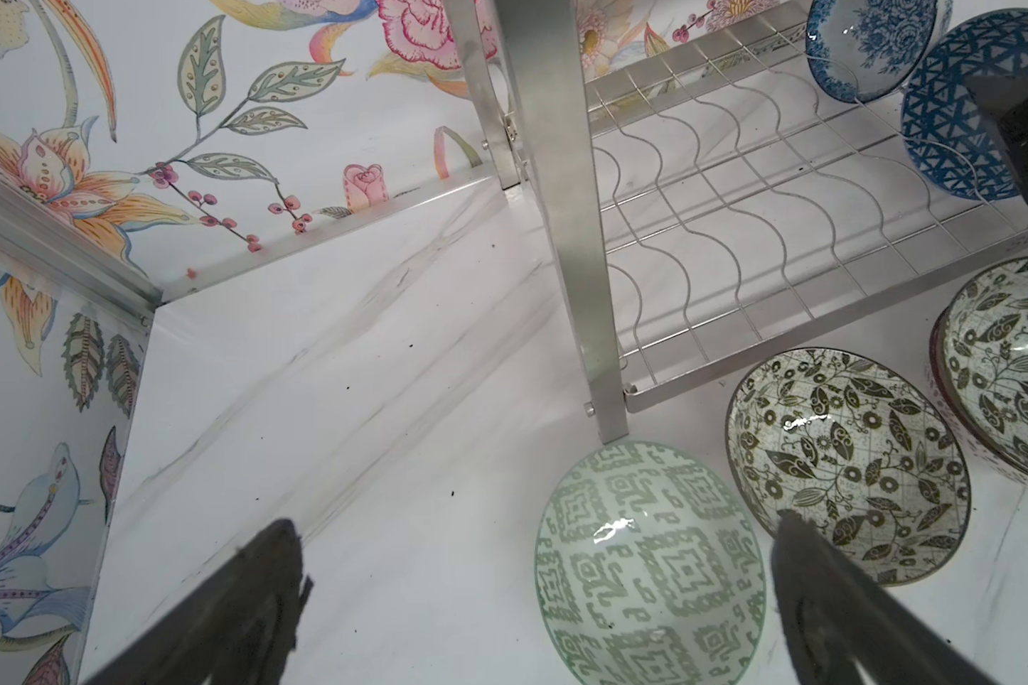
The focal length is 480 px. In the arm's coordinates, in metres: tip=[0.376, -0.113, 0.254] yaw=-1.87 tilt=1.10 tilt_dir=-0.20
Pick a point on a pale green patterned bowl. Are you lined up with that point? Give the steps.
Pale green patterned bowl: at (651, 583)
Going straight down, the gripper lands at: (612, 613)
Gap right in the image ≈ 0.024 m
Gap up in the image ≈ 0.014 m
Image right, in the arm's axes = (cos(yaw), sin(yaw)) = (cos(-1.87), sin(-1.87)) = (-0.295, -0.956)
Image up, in the arm's axes = (-sin(yaw), cos(yaw)) = (0.956, -0.295)
Move = gap right × image right + gap up × image up = 0.024 × (-0.295, -0.956) + 0.014 × (0.956, -0.295) = (0.006, -0.027) m
Target = tip + move = (0.376, -0.113) + (0.006, -0.027) = (0.382, -0.140) m
Length of the move = √(0.006² + (-0.027)²) = 0.028 m
Lined up (within 0.02 m)? 0.028 ≥ 0.02, so no
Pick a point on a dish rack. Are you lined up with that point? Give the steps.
Dish rack: at (703, 146)
Going straight down, the gripper lands at: (612, 613)
Gap right in the image ≈ 0.114 m
Gap up in the image ≈ 0.320 m
Image right, in the arm's axes = (cos(yaw), sin(yaw)) = (cos(-1.87), sin(-1.87)) = (-0.295, -0.956)
Image up, in the arm's axes = (-sin(yaw), cos(yaw)) = (0.956, -0.295)
Move = gap right × image right + gap up × image up = 0.114 × (-0.295, -0.956) + 0.320 × (0.956, -0.295) = (0.272, -0.203) m
Target = tip + move = (0.376, -0.113) + (0.272, -0.203) = (0.648, -0.316) m
Length of the move = √(0.272² + (-0.203)²) = 0.339 m
Lined up (within 0.02 m)? 0.339 ≥ 0.02, so no
